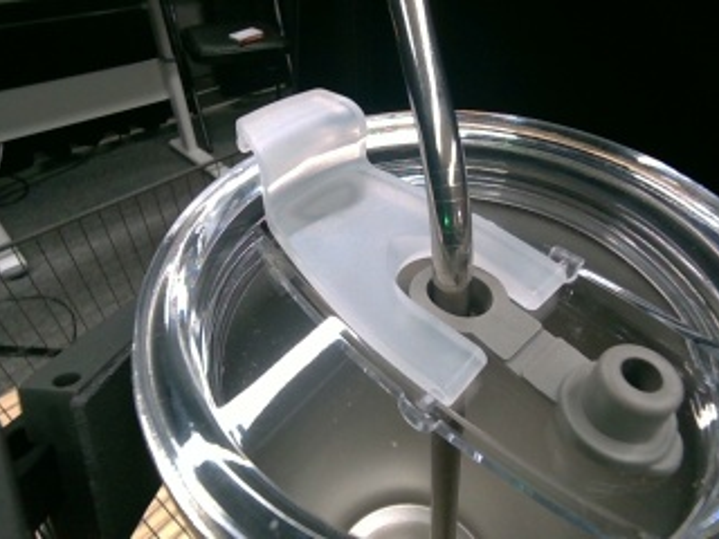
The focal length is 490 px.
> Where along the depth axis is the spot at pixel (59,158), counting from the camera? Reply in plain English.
Close to 205 cm.
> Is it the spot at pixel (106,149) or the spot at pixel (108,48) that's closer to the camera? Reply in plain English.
The spot at pixel (108,48) is nearer.
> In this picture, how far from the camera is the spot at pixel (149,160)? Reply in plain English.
Roughly 204 cm from the viewpoint.
